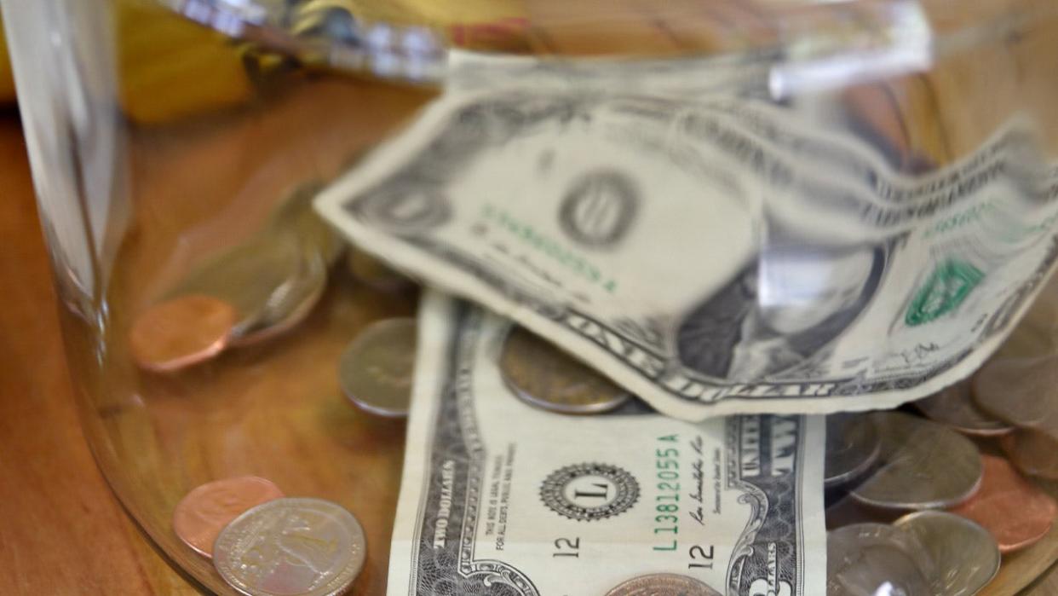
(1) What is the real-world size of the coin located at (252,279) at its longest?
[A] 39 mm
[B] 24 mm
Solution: [B] 24 mm
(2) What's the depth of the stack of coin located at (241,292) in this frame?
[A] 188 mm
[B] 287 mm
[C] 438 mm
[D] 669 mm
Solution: [B] 287 mm
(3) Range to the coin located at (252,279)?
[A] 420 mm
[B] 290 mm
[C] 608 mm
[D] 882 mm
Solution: [B] 290 mm
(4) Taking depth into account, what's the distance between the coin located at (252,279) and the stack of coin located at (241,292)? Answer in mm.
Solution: 3 mm
